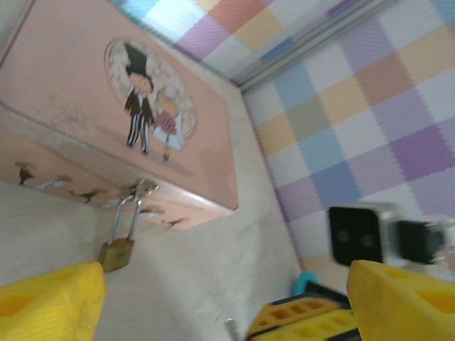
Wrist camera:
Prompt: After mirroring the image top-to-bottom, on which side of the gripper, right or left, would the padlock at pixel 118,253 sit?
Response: Left

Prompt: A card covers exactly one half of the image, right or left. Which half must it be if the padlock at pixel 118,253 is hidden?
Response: Left

